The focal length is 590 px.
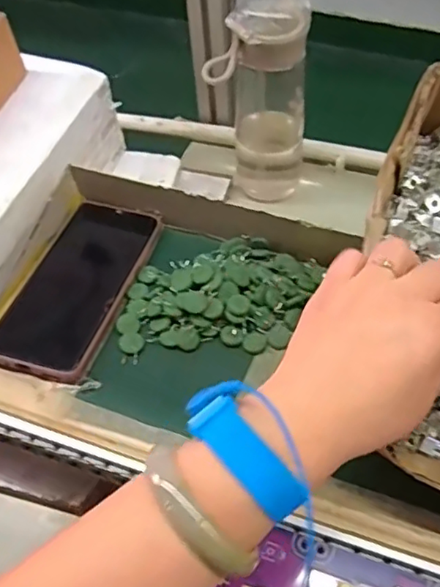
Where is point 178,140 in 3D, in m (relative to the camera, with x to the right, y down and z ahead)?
(-0.052, -0.193, 0.759)

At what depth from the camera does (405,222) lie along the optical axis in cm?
38.3

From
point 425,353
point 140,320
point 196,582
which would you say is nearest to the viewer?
point 196,582

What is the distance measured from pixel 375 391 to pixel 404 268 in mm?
78

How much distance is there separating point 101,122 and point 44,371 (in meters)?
0.290

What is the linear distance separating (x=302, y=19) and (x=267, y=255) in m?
0.227

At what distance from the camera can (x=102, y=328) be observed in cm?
44.0

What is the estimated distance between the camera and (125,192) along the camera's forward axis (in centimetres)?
51.5

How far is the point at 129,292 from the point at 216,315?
0.076m

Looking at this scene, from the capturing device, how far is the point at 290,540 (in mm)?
356

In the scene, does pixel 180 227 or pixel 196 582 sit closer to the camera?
pixel 196 582

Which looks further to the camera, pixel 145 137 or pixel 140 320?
pixel 145 137

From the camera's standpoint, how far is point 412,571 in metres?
0.342

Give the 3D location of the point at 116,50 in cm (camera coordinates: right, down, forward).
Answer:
(-39.6, -93.1, 234.3)

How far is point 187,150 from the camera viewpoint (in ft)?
2.469

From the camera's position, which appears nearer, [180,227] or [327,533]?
[327,533]

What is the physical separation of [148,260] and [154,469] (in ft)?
0.854

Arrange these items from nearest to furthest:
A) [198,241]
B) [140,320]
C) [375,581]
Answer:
[375,581] → [140,320] → [198,241]

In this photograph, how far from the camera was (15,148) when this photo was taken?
0.530 m

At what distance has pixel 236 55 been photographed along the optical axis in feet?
1.810

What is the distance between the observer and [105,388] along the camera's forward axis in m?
0.417

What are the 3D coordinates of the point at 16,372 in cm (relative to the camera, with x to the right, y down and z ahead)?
(-14.5, 5.7, 42.7)

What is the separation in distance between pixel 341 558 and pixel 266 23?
447 millimetres
